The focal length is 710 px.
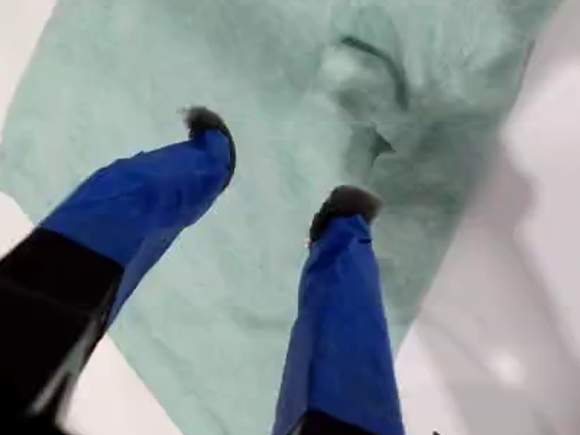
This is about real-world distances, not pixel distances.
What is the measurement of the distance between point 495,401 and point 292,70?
15.3 cm

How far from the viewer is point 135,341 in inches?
14.55

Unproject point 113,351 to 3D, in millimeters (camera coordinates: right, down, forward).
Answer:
(-94, 72, 380)

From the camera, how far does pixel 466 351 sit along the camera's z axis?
27.1 cm

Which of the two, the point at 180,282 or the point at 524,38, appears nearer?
the point at 524,38

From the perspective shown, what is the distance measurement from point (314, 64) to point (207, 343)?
144mm

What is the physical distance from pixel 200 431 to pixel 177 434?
0.68 inches

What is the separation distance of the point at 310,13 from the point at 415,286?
114 mm

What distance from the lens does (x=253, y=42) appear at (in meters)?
0.29

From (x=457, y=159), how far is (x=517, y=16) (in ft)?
0.17

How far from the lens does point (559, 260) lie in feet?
0.81

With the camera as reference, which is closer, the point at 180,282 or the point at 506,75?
the point at 506,75

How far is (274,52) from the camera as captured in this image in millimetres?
291

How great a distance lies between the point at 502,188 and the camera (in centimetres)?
25.2

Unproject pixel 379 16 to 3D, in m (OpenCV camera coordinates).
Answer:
(0.033, -0.073, 0.262)

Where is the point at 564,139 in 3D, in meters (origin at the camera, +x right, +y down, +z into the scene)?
(0.092, -0.026, 0.238)

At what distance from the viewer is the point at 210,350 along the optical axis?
1.124ft

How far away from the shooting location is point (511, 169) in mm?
249

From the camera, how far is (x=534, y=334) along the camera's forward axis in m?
0.26

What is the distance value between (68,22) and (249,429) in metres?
0.22

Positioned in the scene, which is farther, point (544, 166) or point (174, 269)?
point (174, 269)
